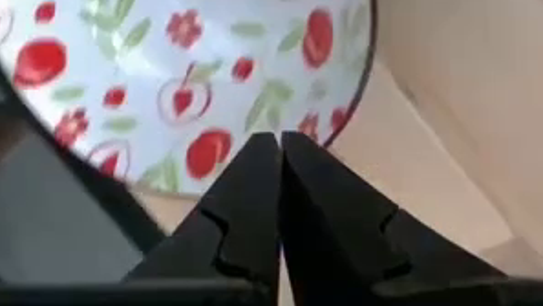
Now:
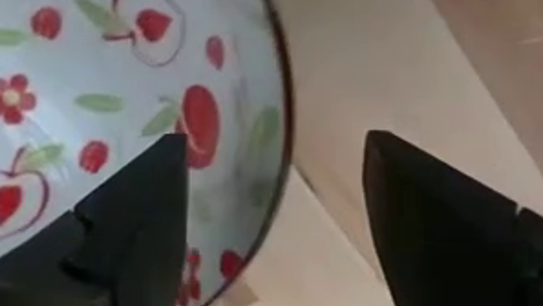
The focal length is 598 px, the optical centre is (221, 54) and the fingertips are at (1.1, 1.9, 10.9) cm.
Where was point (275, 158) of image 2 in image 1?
[365, 39]
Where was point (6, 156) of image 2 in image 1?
[181, 69]
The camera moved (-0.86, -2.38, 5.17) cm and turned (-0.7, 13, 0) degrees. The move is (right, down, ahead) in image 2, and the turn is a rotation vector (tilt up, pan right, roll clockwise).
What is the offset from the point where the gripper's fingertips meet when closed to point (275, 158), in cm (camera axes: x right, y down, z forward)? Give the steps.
In image 1: (365, 39)
Lens distortion: small
Without the rotation = (365, 39) rotated by (0.7, -13, 0) degrees = (227, 32)
Shift in y = 32 - 158 = -126 px
Pixels from centre = 32 - 54 = -22 px
Depth = (focal length × move down - pixels from centre × move ahead) / shift = (598 × (-2.38) - (-22) × 5.17) / (-126) = (-1423.24 - (-113.74)) / (-126) = -1309.5 / (-126) = 10.4 cm
Right of the camera = (x - centre x) × depth / focal length = (275 - 221) × 10.4 / 598 = 0.9 cm
Down from the camera = (y - centre y) × depth / focal length = (158 - 54) × 10.4 / 598 = 1.8 cm
Offset = (right, down, depth) - fingertips = (0.9, 1.8, 10.4) - (1.1, 1.9, 10.9) = (-0.2, -0.1, -0.5) cm
Between the fingers? yes
